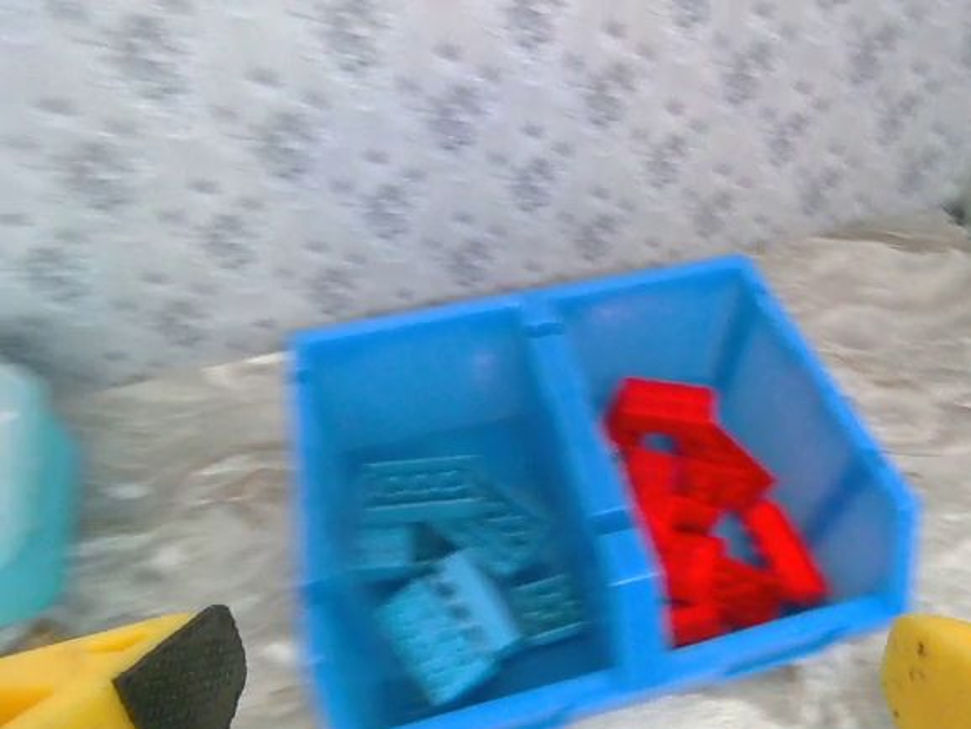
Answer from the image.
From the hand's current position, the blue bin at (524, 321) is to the left.
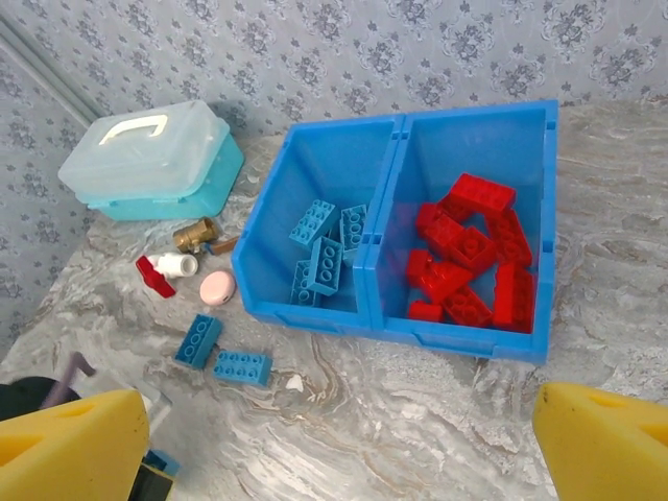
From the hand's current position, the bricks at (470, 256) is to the right.
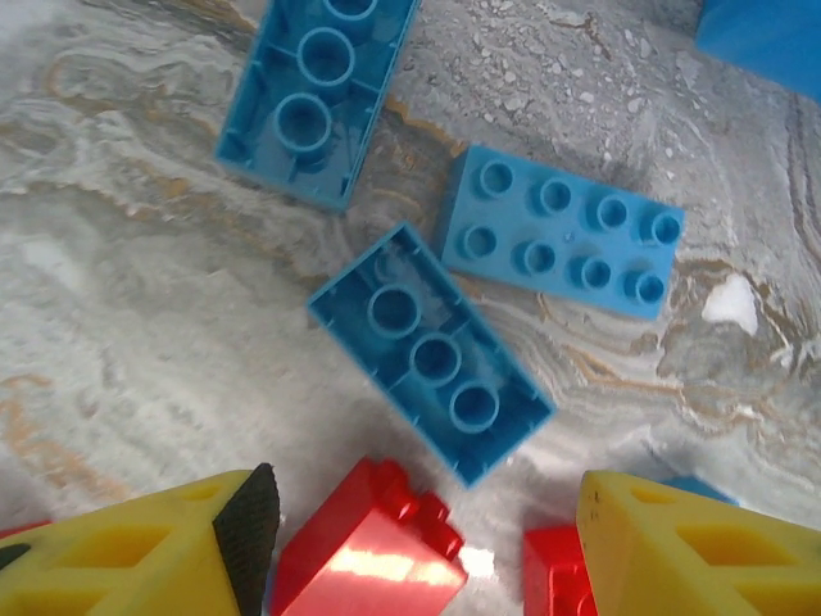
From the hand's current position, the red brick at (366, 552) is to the left.
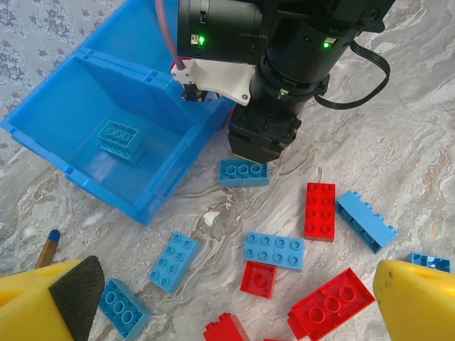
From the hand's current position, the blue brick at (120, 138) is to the left.
